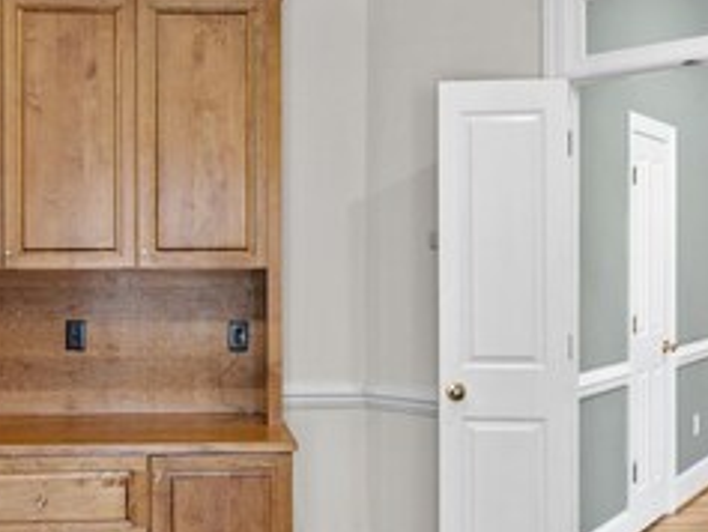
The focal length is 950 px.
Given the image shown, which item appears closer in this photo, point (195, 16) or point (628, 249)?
point (195, 16)

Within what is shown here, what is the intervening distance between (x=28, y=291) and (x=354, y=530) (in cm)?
170

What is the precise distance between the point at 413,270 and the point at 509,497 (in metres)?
0.96

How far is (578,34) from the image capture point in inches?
141

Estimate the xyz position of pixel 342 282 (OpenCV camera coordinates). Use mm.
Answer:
(-64, 70, 4026)

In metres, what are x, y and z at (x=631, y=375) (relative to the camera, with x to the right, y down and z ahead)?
(1.35, 0.54, 4.90)

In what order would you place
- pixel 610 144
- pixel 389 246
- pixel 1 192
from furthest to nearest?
1. pixel 610 144
2. pixel 389 246
3. pixel 1 192

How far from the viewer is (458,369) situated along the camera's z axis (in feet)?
11.6

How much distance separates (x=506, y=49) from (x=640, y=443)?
2.36 meters

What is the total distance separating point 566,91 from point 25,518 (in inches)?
95.2

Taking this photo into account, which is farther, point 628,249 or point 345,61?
point 628,249

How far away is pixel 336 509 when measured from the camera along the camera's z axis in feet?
13.3

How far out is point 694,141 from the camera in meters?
5.92

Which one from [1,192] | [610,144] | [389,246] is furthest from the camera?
[610,144]

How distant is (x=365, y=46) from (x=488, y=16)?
1.77 feet

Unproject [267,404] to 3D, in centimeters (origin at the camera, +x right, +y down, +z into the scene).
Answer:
(-34, 54, 364)

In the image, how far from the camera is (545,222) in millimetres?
3476

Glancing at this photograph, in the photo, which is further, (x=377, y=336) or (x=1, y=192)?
(x=377, y=336)

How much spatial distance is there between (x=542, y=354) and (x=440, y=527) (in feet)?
2.45

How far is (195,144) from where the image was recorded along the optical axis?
351cm

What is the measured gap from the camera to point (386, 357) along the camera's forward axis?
157 inches

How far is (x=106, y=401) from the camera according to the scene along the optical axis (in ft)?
12.4

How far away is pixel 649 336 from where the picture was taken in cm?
525
